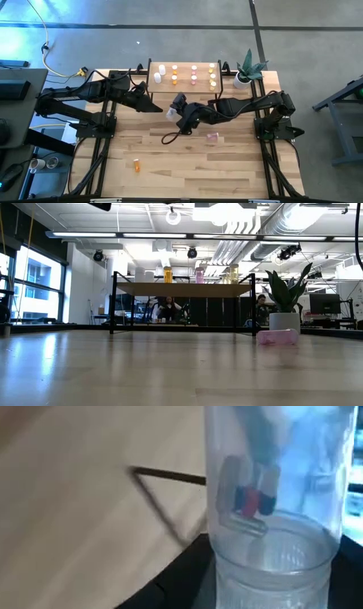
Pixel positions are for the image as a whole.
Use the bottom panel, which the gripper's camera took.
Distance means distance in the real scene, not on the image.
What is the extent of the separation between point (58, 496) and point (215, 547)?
315mm

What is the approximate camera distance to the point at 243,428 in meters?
0.09

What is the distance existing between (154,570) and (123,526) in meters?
0.09

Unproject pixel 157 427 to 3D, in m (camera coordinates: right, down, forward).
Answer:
(-0.029, -0.105, 0.477)

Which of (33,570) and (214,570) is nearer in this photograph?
(214,570)

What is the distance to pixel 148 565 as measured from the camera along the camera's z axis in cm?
50.8

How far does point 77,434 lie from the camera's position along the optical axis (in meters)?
0.39

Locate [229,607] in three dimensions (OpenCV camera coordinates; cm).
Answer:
(1.4, 2.8, 10.4)

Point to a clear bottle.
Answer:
(275, 496)

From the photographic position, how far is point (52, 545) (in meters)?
0.39

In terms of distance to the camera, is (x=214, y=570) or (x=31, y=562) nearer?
(x=214, y=570)

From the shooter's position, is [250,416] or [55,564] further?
[55,564]

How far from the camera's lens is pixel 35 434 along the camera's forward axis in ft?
1.18

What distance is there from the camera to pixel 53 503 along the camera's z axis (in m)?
0.39

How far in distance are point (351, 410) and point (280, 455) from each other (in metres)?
0.02

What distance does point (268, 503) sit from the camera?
0.09 metres

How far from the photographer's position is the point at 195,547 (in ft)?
0.31
